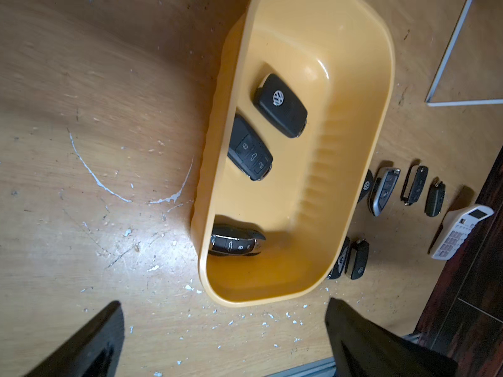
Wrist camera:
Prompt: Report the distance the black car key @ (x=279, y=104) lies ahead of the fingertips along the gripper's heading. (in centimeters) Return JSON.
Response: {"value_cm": 16.4}

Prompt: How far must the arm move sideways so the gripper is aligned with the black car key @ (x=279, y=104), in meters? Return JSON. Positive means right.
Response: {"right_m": 0.057}

